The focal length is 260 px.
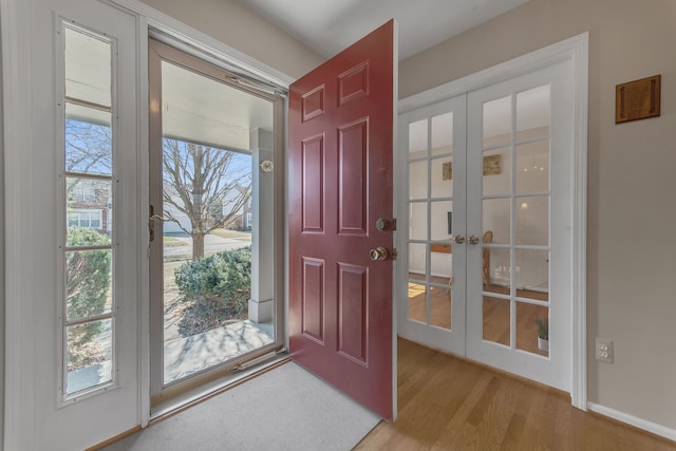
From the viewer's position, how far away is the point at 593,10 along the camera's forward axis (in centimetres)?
141

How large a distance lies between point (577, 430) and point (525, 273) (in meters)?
0.84

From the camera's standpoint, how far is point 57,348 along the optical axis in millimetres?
1108

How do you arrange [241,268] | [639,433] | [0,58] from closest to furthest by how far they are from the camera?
[0,58] < [639,433] < [241,268]

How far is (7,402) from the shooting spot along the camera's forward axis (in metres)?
1.00

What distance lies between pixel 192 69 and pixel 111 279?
1272mm

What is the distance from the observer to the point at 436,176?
2049mm

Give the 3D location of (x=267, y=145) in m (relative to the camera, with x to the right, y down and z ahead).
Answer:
(-0.55, -0.63, 2.03)

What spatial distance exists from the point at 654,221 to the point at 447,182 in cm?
107

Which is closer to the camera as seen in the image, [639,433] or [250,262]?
[639,433]

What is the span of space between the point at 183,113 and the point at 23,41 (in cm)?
73

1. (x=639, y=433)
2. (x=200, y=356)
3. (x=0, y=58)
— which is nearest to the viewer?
(x=0, y=58)

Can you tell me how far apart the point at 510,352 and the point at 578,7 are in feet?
6.94

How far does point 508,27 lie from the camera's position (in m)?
1.67

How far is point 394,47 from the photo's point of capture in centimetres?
125

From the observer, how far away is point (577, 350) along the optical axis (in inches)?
57.0

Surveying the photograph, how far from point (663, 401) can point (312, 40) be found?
2.98 meters

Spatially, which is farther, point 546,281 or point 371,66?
point 546,281

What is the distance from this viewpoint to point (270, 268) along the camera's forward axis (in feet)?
6.82

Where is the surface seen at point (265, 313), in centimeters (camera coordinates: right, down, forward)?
(-60, 72, 212)

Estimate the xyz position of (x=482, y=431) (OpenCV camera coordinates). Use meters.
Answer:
(0.72, 1.03, 1.28)

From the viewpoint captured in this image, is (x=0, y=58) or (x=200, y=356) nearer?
(x=0, y=58)

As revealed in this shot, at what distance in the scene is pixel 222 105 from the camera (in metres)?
1.85
